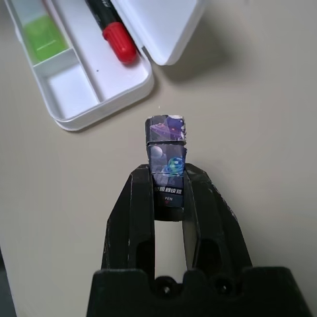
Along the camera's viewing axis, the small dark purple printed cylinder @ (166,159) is 4.6 in out.
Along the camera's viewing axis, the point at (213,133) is 7.7 in out.
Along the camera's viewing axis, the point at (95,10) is 8.6 in out.
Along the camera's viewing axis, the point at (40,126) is 8.3 in out.
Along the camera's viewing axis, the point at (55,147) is 8.0 in out.
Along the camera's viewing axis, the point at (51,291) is 6.9 in out.
